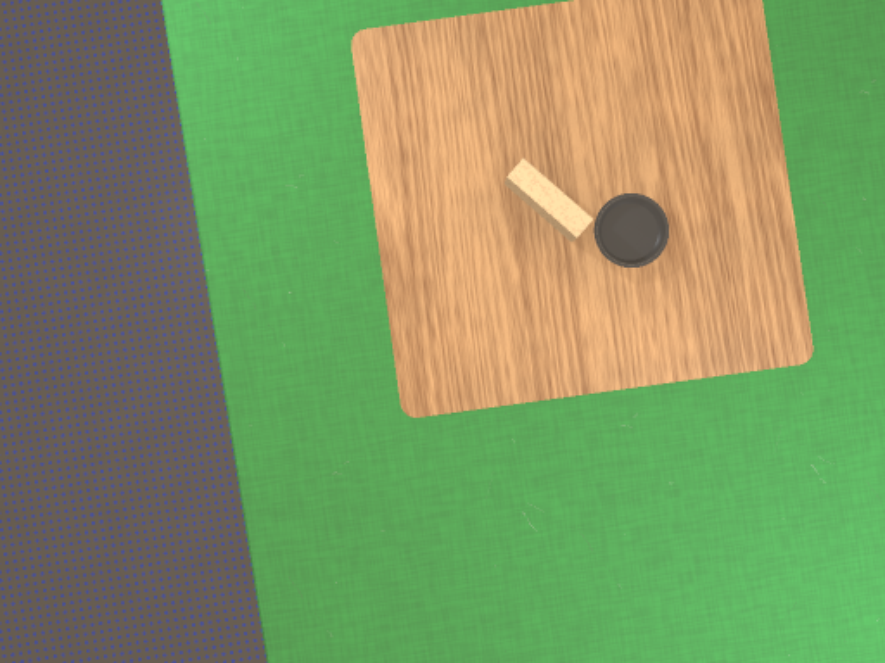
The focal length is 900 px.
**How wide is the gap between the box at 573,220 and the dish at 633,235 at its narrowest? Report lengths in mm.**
Approximately 4 mm

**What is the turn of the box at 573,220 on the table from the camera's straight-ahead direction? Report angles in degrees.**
Approximately 46°

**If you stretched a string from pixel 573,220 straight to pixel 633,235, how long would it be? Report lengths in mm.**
Approximately 59 mm

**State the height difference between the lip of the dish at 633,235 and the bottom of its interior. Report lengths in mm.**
Approximately 7 mm

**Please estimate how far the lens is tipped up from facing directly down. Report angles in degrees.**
Approximately 1°

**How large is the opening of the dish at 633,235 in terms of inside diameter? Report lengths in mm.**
Approximately 53 mm

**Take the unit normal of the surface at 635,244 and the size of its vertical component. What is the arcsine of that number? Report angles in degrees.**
Approximately 90°

